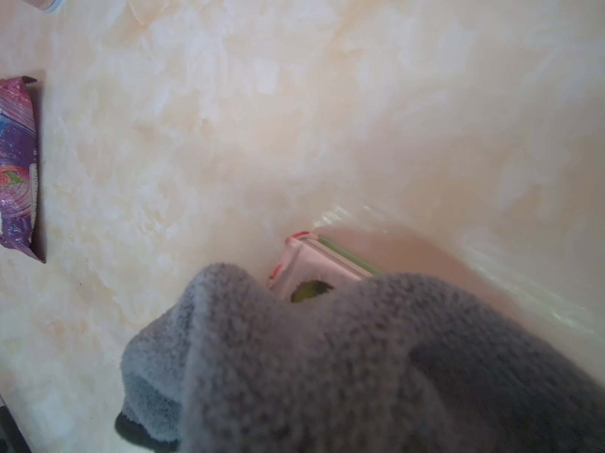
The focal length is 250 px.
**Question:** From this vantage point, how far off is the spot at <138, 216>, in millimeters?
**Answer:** ~175 mm.

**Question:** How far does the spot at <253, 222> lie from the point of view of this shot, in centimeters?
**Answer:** ~14 cm.

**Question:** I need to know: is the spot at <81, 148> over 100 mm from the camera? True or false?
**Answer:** True.

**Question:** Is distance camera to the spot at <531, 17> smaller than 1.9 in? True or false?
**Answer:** False.

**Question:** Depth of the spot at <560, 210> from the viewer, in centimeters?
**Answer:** ~10 cm.

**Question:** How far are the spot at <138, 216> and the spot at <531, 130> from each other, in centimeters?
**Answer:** ~22 cm.

